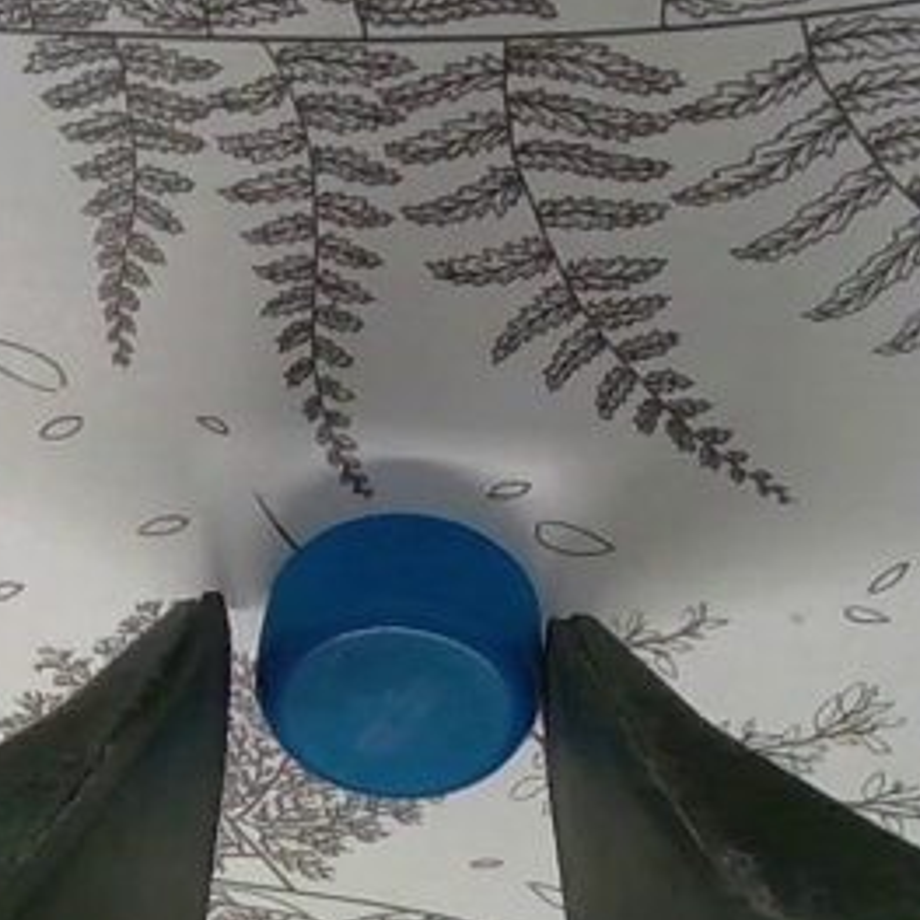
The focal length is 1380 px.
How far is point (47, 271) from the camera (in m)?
0.13
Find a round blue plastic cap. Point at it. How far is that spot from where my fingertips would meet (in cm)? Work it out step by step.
Where the fingertips would meet: at (382, 637), depth ≈ 14.9 cm
Round blue plastic cap: at (404, 620), depth ≈ 13.6 cm
Ahead = object depth - fingertip depth = 13.6 - 14.9 = -1.3 cm
Right of the fingertips ≈ 0.2 cm
Down from the fingertips ≈ -0.3 cm
Total distance = sqrt(ahead^2 + right^2 + down^2) = sqrt((-1.3)^2 + 0.2^2 + (-0.3)^2) = 1.3 cm
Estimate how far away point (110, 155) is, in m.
0.12
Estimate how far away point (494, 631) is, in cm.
13.9
